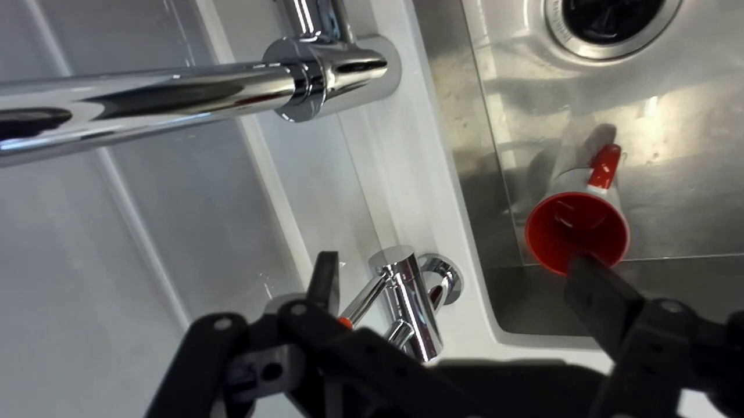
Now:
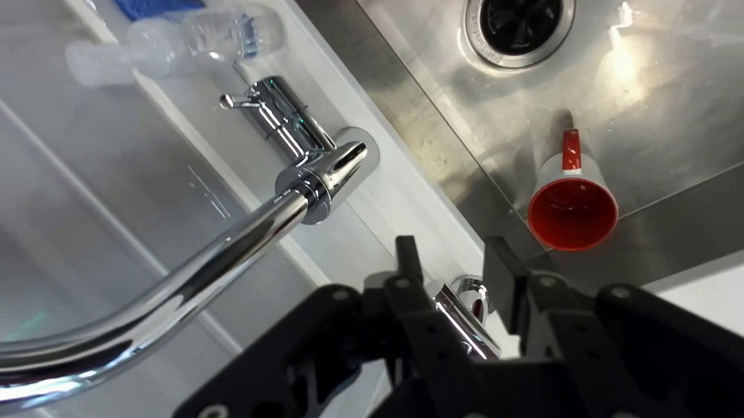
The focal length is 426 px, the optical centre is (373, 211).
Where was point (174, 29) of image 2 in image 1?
out of view
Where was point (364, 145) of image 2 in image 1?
[385, 63]
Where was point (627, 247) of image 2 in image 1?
hidden
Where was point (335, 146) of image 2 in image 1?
[355, 43]
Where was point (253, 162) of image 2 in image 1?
[249, 23]
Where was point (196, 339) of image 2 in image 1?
[89, 192]
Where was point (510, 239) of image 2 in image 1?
[491, 240]
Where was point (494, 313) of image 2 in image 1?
[449, 307]
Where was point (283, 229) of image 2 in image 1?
[251, 105]
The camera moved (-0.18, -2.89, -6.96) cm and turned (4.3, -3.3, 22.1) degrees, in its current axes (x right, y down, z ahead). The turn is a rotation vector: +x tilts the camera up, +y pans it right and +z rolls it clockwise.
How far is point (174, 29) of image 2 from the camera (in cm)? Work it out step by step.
In image 1: out of view, so can't triangulate
Depth by eye ≈ 33.7 cm
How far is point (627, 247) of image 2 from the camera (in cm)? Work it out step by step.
In image 1: hidden, so can't triangulate
Depth by eye ≈ 50.6 cm
